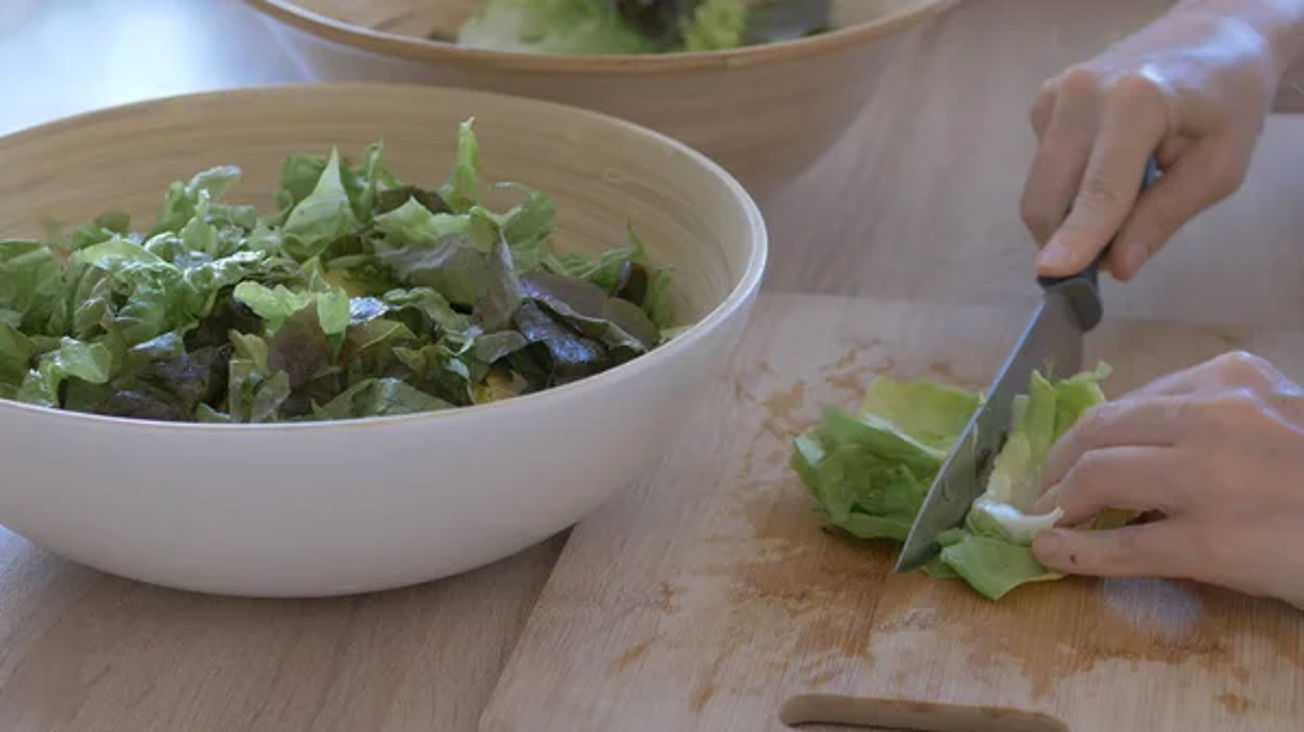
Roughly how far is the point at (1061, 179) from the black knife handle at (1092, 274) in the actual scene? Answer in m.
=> 0.076 m
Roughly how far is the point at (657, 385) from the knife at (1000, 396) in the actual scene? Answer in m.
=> 0.204 m
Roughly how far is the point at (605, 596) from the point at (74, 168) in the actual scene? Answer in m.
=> 0.385 m
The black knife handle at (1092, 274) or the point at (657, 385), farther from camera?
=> the black knife handle at (1092, 274)
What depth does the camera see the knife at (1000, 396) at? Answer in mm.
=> 1215 mm
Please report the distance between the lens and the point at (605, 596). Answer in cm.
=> 114.4 cm
